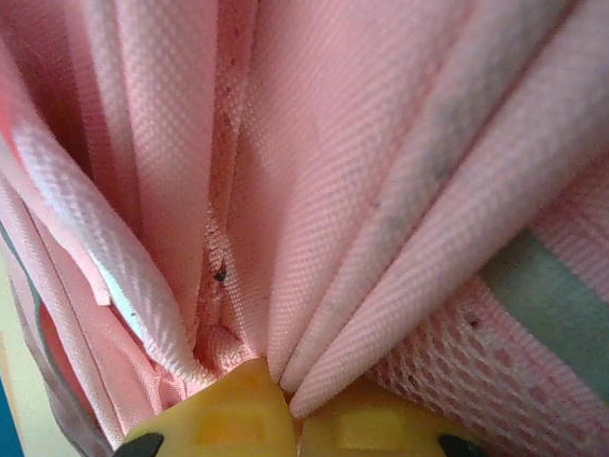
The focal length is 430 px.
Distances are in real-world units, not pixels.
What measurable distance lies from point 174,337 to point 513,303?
67mm

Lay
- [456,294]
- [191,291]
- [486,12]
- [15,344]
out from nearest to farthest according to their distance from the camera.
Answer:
1. [486,12]
2. [456,294]
3. [191,291]
4. [15,344]

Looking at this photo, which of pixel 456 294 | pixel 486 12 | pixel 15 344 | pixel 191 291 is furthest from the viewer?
pixel 15 344

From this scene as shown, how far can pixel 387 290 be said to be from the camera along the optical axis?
6.4cm

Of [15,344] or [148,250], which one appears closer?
[148,250]

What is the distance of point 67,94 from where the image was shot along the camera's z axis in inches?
3.27

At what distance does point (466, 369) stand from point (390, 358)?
0.044ft

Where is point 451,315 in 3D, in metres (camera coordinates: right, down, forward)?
(0.024, 0.014, 0.069)

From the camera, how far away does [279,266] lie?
0.084m

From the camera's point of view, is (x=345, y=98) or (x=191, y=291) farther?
(x=191, y=291)

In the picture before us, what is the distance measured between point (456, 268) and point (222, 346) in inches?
2.64

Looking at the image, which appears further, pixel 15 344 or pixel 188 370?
pixel 15 344

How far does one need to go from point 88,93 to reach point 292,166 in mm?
41

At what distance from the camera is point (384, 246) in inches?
2.49

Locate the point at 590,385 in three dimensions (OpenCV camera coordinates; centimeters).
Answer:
(4.2, 2.3, 6.2)

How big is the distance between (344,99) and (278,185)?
2.5cm

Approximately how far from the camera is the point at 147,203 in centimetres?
8.5

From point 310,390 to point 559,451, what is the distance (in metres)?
0.040

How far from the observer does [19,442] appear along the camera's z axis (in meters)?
0.581

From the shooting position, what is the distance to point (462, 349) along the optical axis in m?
0.069

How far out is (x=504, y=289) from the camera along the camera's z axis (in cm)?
6.5

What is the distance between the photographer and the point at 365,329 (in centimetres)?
6.8

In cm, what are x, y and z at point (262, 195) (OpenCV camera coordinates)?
(-0.9, -0.7, 8.8)
